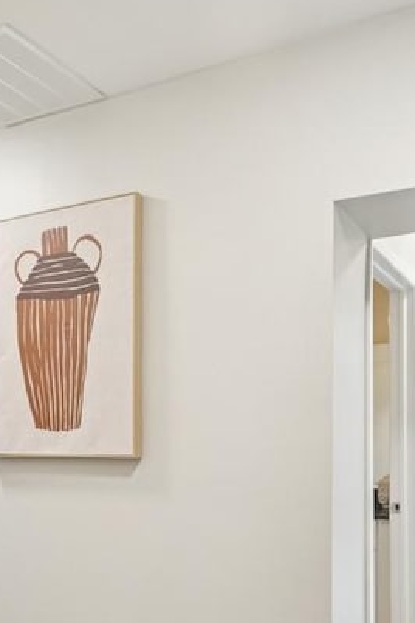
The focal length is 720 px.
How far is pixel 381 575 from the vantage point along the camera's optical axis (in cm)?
387

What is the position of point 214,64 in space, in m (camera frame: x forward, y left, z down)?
(2.85, -0.02, -0.90)

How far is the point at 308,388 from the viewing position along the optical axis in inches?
98.2

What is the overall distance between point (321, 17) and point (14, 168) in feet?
4.71

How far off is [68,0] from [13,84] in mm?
623

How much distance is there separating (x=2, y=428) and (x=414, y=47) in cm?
212

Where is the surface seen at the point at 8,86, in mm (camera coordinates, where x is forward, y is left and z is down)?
(2989, 796, -873)

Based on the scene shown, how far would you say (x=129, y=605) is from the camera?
269 cm

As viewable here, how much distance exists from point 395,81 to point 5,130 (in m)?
1.71

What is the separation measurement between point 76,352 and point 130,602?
1017 mm

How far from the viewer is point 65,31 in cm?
262

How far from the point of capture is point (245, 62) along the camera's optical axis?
2.80 metres

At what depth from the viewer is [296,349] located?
8.32 ft

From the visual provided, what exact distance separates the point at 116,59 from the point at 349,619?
221 centimetres

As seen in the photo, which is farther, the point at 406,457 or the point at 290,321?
the point at 406,457

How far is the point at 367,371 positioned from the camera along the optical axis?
2856 mm

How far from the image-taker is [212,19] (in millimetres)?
2573

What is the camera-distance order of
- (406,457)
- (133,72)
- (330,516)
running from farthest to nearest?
(406,457), (133,72), (330,516)

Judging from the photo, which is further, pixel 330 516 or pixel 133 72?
pixel 133 72

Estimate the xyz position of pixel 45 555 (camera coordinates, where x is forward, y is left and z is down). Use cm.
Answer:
(289, 68, 103)

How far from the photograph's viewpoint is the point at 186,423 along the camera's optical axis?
270 cm

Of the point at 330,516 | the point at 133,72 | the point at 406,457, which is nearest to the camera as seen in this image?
the point at 330,516
